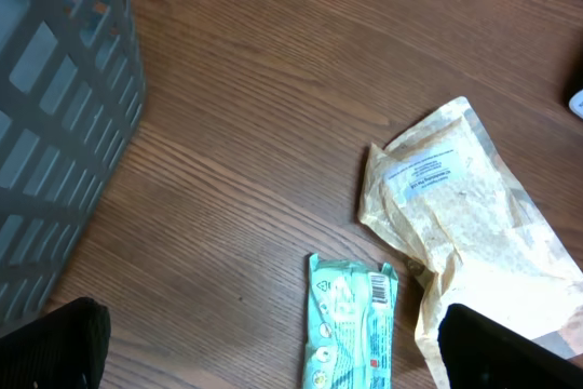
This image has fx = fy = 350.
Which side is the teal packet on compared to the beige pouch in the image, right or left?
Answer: left
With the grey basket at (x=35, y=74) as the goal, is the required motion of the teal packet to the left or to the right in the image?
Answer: left
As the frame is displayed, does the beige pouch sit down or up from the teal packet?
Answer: up
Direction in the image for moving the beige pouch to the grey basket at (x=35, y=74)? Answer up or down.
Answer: up
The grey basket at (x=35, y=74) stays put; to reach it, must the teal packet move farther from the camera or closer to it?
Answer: closer
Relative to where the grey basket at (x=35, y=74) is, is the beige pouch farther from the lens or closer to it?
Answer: farther
